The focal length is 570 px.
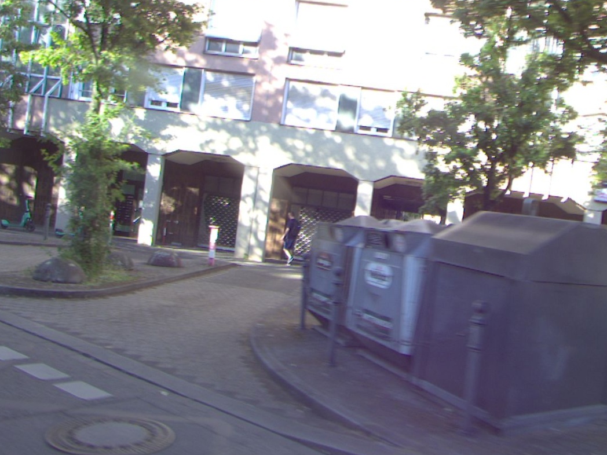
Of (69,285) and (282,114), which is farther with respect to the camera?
(282,114)

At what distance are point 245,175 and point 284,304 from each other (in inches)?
414

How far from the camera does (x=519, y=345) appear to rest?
14.1ft

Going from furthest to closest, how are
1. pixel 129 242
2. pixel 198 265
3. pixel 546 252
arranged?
pixel 129 242, pixel 198 265, pixel 546 252

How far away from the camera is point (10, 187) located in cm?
2535

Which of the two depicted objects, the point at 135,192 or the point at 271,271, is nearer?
the point at 271,271

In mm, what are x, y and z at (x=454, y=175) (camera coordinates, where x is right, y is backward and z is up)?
(3613, -13364, 1206)

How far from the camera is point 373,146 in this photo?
19578mm

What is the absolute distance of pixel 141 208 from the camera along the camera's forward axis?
25.0 meters

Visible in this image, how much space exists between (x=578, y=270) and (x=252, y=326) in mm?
5258

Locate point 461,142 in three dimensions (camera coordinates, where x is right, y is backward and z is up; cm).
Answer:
(375, -1321, 194)

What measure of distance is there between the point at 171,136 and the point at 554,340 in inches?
723

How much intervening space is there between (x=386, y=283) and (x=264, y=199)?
1453 centimetres

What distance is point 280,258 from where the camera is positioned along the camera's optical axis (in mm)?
22790

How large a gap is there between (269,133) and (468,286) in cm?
1621

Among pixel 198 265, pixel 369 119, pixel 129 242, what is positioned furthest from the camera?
pixel 129 242

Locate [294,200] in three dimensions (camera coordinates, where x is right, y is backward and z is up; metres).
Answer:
(-0.31, -23.00, 1.02)

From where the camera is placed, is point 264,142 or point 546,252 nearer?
point 546,252

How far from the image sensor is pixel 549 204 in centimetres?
2045

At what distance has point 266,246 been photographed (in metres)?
20.5

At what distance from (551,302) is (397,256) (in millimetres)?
1805

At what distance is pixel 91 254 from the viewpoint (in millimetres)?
10864

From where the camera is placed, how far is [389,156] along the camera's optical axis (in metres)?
19.4
